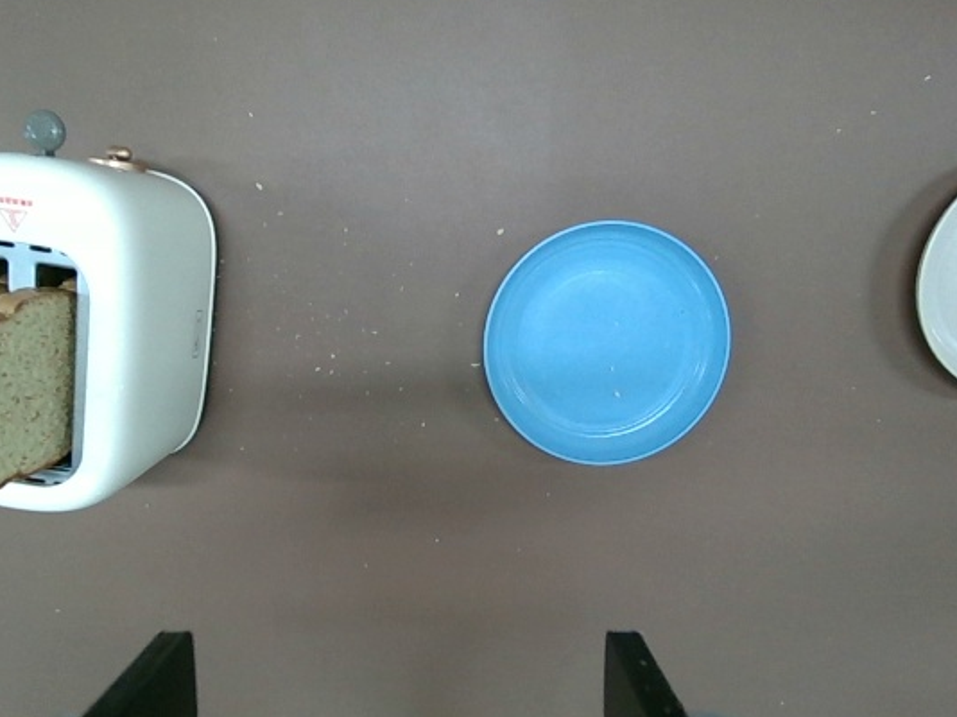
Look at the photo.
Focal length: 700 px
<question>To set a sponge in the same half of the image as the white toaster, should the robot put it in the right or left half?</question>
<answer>left</answer>
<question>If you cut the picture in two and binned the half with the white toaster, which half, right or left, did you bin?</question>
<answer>left</answer>
